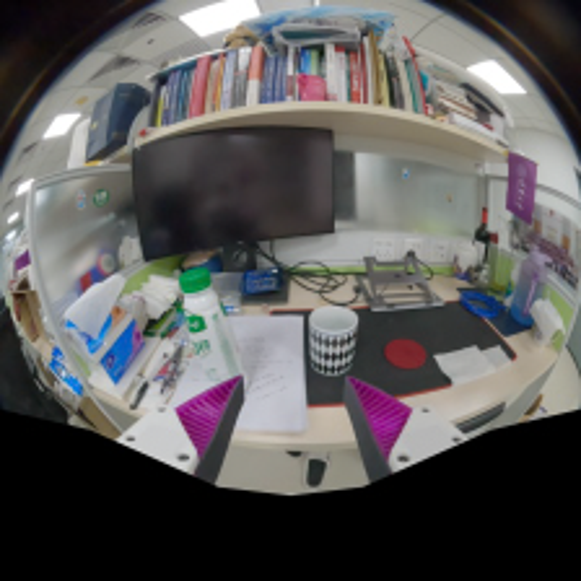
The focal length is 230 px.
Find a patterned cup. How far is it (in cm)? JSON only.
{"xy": [333, 341], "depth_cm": 33.0}
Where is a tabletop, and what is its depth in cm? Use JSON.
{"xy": [364, 413], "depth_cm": 9.6}
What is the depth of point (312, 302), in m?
0.606
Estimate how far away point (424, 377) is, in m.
0.323
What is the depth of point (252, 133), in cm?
47.6
